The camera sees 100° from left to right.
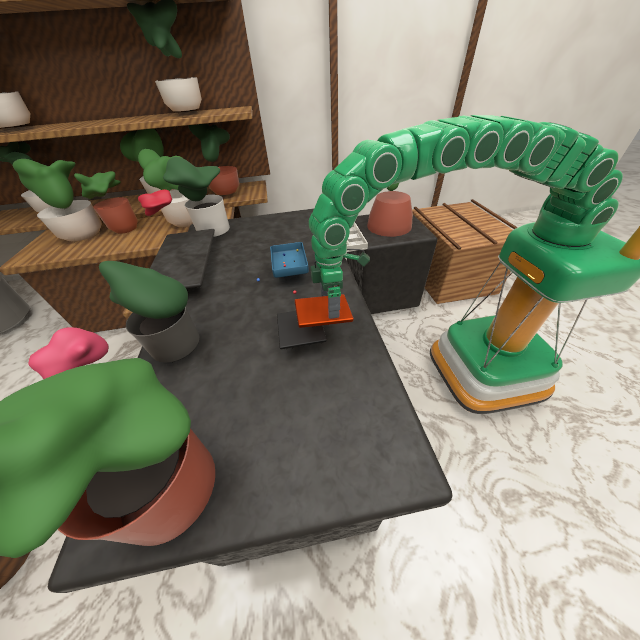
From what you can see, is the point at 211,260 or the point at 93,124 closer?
the point at 211,260

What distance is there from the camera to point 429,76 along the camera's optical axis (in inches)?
79.72

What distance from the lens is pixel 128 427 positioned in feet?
1.160

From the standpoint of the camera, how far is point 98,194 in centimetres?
160.9

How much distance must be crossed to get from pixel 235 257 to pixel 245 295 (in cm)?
28.7

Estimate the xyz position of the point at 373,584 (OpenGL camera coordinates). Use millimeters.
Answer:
(190, -940, -952)

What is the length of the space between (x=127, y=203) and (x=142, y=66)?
2.664 ft

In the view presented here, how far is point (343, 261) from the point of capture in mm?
1105

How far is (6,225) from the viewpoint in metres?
1.857

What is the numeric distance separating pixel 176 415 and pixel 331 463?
33.0 cm

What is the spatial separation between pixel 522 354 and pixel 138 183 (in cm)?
271.7

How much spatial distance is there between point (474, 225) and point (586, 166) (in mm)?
1237

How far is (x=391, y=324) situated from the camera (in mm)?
1854

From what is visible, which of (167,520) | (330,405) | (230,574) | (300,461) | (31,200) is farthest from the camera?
(31,200)

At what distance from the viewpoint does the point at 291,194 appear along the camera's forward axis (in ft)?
7.992

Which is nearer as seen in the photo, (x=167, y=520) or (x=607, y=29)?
(x=167, y=520)

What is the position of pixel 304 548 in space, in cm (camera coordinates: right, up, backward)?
(-6.0, -88.1, -103.3)

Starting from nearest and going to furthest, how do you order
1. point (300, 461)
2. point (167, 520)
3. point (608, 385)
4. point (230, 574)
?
point (167, 520) < point (300, 461) < point (230, 574) < point (608, 385)

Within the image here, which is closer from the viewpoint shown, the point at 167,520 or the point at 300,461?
the point at 167,520

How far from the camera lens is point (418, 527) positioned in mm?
1059

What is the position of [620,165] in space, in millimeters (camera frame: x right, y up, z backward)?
(4307, 2214, -3840)

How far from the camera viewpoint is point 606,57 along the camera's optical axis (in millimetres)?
2134

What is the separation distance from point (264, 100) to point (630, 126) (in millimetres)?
3407
